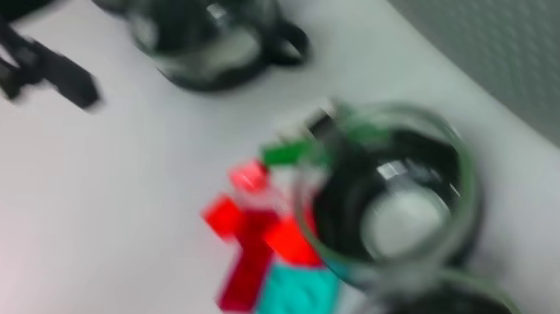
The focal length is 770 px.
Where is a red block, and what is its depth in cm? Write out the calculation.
Pixel: (238, 296)
Endpoints: (231, 312), (265, 244)
Apparent size = √((265 − 231)² + (312 − 244)²) = 76 px
Real size ≈ 3.2 cm
Distance = focal length × real size ÷ apparent size = 770 × 3.2 ÷ 76 = 32.4 cm
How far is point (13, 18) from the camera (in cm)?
29.7
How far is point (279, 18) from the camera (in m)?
0.413
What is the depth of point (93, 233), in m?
0.396
